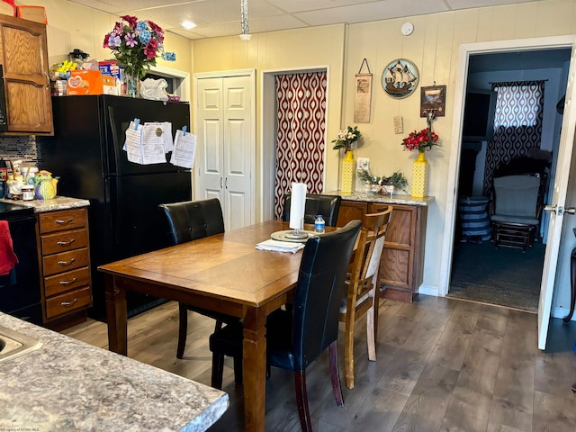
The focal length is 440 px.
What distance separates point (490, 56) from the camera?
518 cm

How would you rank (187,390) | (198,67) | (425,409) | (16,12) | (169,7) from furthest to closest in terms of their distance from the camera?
(198,67)
(169,7)
(16,12)
(425,409)
(187,390)

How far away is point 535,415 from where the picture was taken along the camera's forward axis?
7.15ft

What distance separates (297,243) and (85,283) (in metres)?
1.73

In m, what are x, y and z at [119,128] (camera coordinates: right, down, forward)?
(-1.19, -0.62, 3.09)

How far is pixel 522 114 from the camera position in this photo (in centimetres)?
637

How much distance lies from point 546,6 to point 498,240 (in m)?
3.19

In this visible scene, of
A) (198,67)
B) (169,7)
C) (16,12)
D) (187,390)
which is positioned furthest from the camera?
(198,67)

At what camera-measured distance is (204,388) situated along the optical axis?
83cm

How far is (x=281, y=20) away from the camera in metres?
3.90

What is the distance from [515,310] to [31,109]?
3.97 m

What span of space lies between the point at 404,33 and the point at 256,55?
1480mm

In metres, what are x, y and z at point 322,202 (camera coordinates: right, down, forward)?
(0.25, -0.09, 3.12)

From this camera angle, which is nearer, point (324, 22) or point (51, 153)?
point (51, 153)

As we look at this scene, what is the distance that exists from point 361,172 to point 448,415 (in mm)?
2352

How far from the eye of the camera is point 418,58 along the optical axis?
12.3 feet

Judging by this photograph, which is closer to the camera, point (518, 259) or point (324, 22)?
point (324, 22)

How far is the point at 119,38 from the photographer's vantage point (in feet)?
10.2

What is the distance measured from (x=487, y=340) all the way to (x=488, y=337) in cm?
7

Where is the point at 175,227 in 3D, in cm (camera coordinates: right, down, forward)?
(-65, 7, 256)

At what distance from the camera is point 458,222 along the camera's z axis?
20.0 feet

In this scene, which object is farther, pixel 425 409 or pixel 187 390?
pixel 425 409

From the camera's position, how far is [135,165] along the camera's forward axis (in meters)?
3.23
